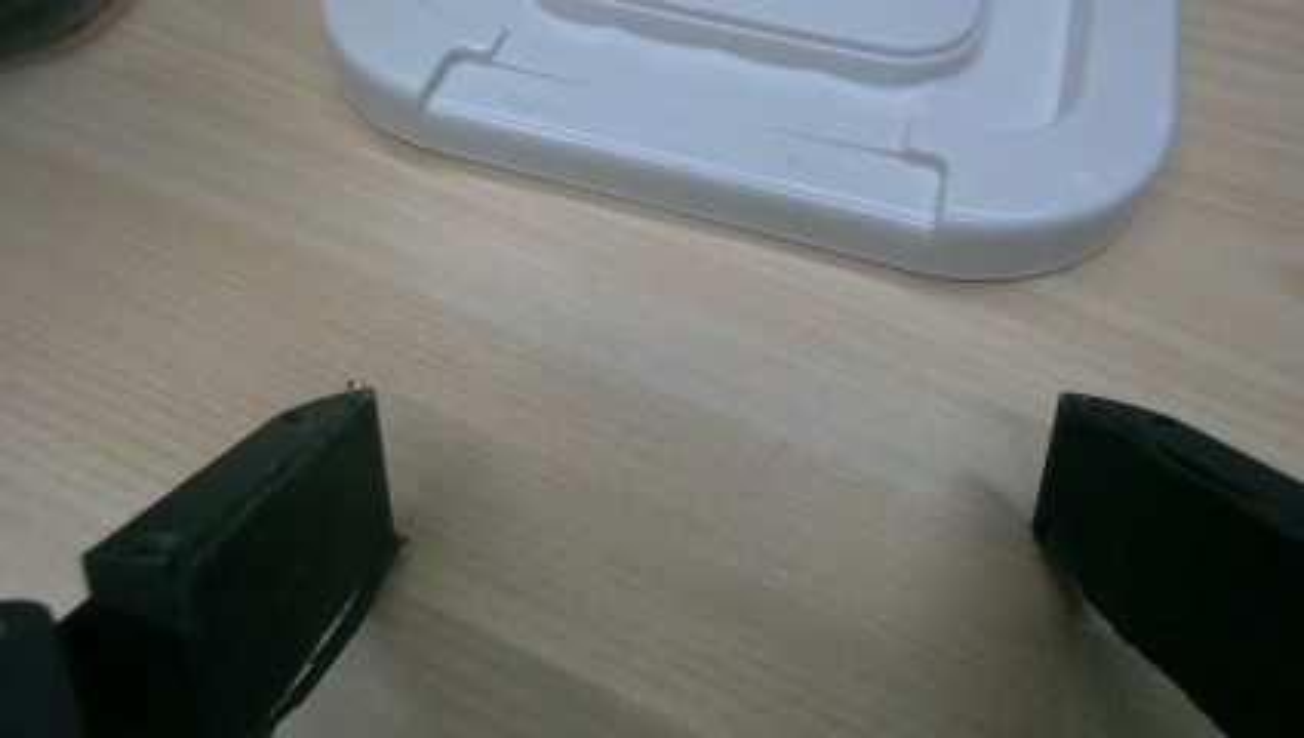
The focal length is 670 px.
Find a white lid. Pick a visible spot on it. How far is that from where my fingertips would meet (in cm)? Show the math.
Where the fingertips would meet: pixel (703, 407), depth ≈ 11.2 cm
White lid: pixel (930, 136), depth ≈ 11.5 cm
Ahead = object depth − fingertip depth = 11.5 − 11.2 = 0.3 cm
Right of the fingertips ≈ 3.9 cm
Down from the fingertips ≈ -4.7 cm
Total distance = √(ahead² + right² + down²) = √(0.3² + 3.9² + (-4.7)²) = 6.1 cm
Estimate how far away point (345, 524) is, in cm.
7.2
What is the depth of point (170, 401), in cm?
10.7
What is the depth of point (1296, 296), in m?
0.11
